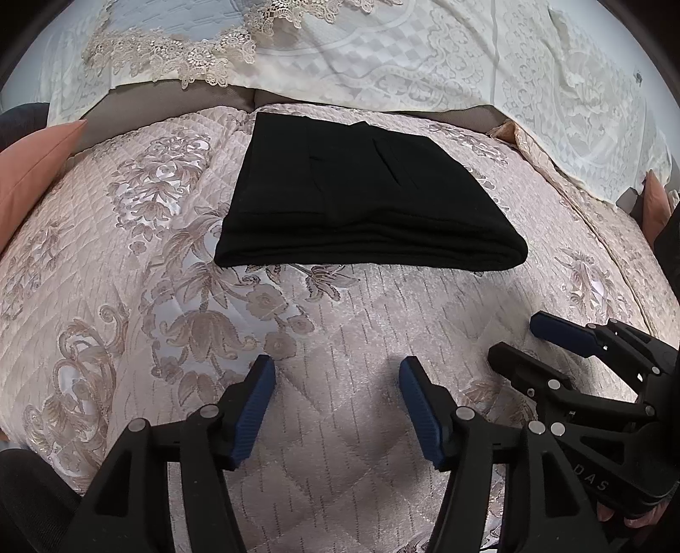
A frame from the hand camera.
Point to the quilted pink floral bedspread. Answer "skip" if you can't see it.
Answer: (x=126, y=297)
